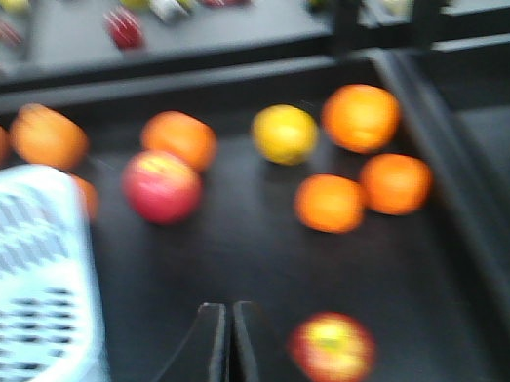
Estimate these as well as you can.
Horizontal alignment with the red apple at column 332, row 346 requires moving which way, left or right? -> It's right for the red apple at column 332, row 346.
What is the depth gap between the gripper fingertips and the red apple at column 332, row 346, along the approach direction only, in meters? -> 0.264 meters from the fingertips.
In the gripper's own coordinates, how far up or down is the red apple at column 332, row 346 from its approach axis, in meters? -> Go 0.190 meters down.
